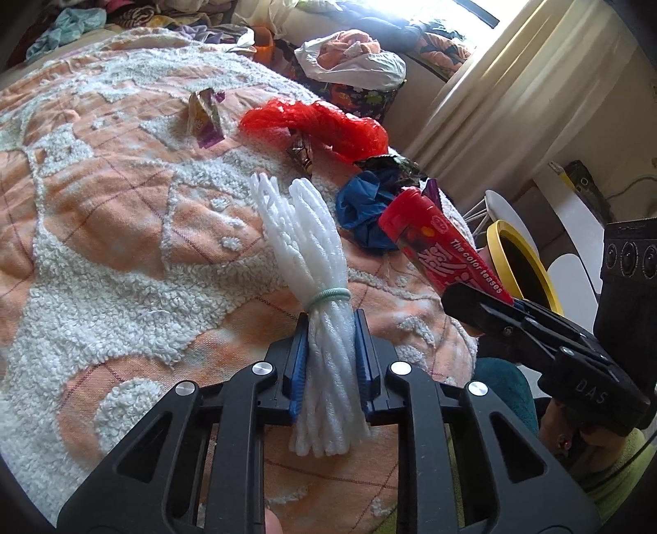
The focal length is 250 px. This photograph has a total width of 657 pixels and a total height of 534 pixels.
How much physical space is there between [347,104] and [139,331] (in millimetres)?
1077

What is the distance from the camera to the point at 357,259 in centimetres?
17.6

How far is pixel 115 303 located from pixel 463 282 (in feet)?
0.57

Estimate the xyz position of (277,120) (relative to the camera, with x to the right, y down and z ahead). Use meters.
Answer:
(-0.043, -0.121, 0.190)

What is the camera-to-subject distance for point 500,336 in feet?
0.31

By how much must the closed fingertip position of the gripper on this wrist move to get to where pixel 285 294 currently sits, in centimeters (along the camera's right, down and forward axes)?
(-2.3, -1.7, 0.6)

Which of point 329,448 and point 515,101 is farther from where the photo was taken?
point 515,101

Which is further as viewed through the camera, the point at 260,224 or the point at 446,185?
the point at 446,185

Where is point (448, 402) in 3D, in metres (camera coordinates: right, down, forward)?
(0.038, 0.044, 0.064)

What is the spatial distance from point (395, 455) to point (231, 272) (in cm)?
13.5

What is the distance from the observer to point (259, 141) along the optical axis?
197mm

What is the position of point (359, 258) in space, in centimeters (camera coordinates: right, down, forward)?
(2.2, -0.2, 17.7)

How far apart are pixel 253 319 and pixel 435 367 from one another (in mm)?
122

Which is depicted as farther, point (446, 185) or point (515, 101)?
point (446, 185)

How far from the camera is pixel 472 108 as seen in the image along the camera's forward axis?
0.90m

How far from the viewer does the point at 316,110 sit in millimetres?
200

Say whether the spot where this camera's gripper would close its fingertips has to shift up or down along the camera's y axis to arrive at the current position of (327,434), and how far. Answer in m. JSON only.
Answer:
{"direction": "down", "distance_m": 0.032}

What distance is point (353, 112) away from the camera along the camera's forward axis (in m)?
0.94

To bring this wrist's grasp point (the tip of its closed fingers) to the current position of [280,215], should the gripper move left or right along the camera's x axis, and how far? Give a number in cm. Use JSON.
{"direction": "left", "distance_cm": 2.3}

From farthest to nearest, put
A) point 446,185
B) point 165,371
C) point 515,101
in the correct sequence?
point 446,185 → point 515,101 → point 165,371

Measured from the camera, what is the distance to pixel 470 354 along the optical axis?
187 millimetres

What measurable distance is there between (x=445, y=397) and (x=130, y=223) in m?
0.16

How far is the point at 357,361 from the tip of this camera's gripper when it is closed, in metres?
0.04

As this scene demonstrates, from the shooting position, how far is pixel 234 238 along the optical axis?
133 millimetres

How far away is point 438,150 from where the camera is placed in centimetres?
113.3

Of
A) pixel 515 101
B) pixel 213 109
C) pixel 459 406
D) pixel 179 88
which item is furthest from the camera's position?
pixel 515 101

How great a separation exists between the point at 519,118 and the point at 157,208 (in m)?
1.46
